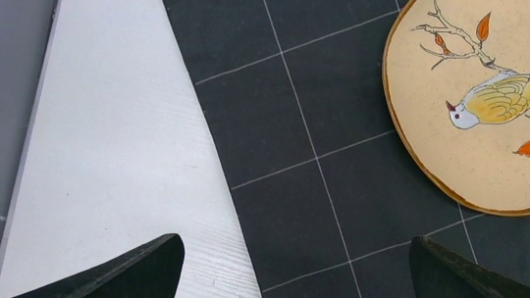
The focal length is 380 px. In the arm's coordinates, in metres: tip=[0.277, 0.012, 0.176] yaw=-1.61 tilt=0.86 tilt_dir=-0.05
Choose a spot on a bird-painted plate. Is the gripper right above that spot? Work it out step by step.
Bird-painted plate: at (506, 53)
Going straight down, the gripper lands at: (299, 216)
Gap right in the picture ≈ 0.159 m
Gap up in the picture ≈ 0.128 m
Picture right, in the arm's axes = (cos(yaw), sin(yaw)) = (cos(-1.61), sin(-1.61)) = (-0.039, -0.999)
Picture up, in the arm's axes = (-sin(yaw), cos(yaw)) = (0.999, -0.039)
Move = gap right · picture right + gap up · picture up = 0.159 · (-0.039, -0.999) + 0.128 · (0.999, -0.039) = (0.122, -0.164) m
New position = tip + move = (0.277, 0.012) + (0.122, -0.164) = (0.399, -0.152) m
Length of the move = √(0.122² + (-0.164)²) = 0.204 m
Lined up (within 0.02 m)? 0.204 ≥ 0.02, so no
